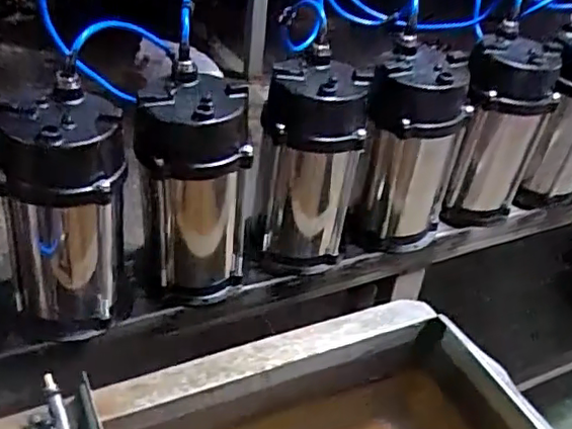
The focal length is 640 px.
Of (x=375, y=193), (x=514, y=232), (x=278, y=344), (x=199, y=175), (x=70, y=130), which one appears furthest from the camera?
(x=514, y=232)

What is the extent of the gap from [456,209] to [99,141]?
0.548 metres

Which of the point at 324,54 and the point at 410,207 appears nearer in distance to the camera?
the point at 324,54

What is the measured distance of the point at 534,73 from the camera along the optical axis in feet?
2.655

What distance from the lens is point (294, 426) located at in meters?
0.765

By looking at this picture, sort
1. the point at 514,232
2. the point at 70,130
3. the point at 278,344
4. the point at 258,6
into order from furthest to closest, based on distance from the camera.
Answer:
1. the point at 258,6
2. the point at 514,232
3. the point at 278,344
4. the point at 70,130

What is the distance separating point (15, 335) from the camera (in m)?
0.691

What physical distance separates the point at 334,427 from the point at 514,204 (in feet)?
1.402

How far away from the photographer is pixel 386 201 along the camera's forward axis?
2.762ft

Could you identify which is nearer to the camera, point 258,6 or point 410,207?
point 410,207

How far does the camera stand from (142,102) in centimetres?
62.5

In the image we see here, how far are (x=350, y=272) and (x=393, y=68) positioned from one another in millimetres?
278

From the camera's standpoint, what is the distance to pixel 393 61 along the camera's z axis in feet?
2.497

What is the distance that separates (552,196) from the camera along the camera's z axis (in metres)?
0.979

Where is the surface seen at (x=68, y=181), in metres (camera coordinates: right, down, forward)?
(-0.201, -0.030, 0.578)

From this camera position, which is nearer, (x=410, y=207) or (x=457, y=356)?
(x=457, y=356)

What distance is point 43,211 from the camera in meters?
0.588

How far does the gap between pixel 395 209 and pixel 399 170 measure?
2.91 inches

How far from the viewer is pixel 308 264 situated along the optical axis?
81.4 cm

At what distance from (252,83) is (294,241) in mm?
553

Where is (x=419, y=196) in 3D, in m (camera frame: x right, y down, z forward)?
(0.178, -0.024, 0.858)

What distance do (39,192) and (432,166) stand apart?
0.483m

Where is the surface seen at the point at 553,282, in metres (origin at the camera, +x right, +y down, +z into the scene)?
(0.832, 0.213, 2.028)
